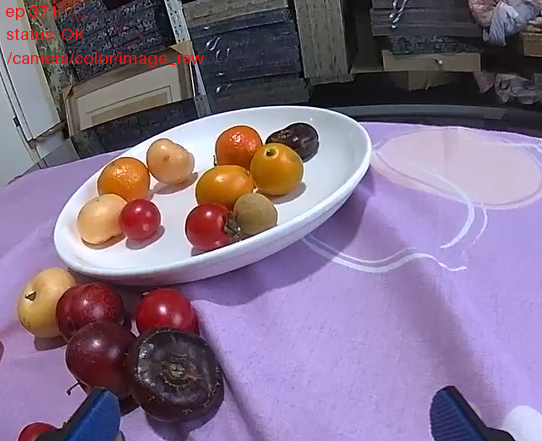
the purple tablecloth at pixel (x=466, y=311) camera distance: 15.7 centimetres
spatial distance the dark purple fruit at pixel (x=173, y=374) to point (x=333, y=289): 9.8 centimetres
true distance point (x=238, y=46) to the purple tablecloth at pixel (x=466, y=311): 139.4 centimetres
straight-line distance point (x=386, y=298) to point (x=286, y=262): 6.7 centimetres
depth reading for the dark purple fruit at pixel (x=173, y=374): 14.8 centimetres
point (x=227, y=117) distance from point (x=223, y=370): 29.8 centimetres
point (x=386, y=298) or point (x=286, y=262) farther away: point (x=286, y=262)
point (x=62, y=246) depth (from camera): 24.8 centimetres
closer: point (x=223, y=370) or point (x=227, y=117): point (x=223, y=370)
